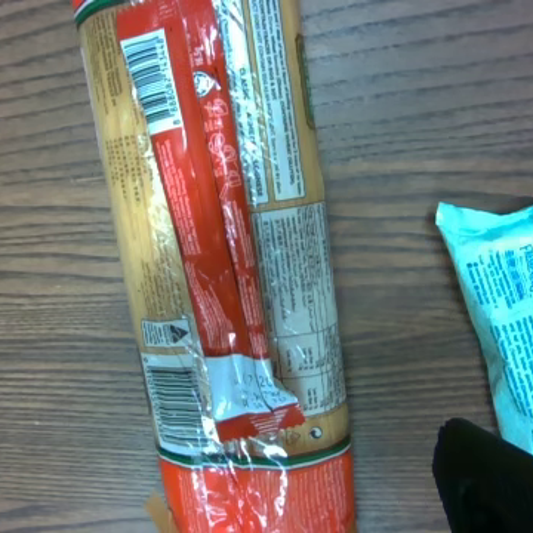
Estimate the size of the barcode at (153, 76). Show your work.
True span ≈ 3.3 cm
Edge pixels: (141, 36), (169, 130)
Span in the image = sqrt((169 - 141)^2 + (130 - 36)^2) = 98 px
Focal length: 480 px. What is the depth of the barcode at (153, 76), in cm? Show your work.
Distance from the camera = focal length * true span / span in the image = 480 * 3.3 / 98 = 16.2 cm
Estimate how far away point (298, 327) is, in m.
0.179
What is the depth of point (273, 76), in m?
0.164
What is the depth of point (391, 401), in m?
0.212
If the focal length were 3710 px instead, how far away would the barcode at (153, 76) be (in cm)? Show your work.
Distance from the camera = focal length * true span / span in the image = 3710 * 3.3 / 98 = 124.9 cm
